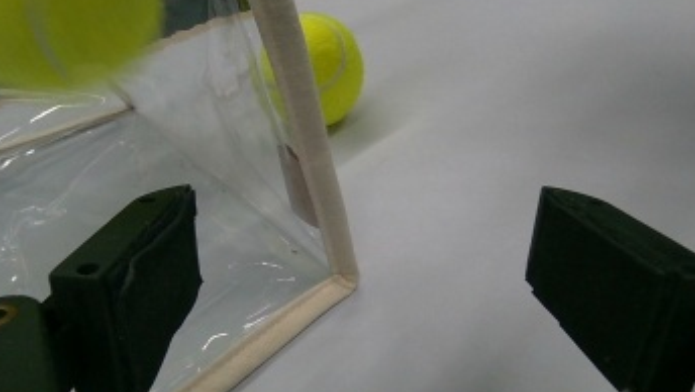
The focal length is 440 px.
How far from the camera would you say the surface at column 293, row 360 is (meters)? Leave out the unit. 0.154
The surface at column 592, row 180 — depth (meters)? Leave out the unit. 0.221
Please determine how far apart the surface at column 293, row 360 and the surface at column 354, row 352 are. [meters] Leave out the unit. 0.022
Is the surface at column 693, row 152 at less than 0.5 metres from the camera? yes
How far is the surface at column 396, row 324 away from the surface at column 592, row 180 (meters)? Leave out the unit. 0.131
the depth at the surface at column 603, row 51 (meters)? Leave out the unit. 0.342
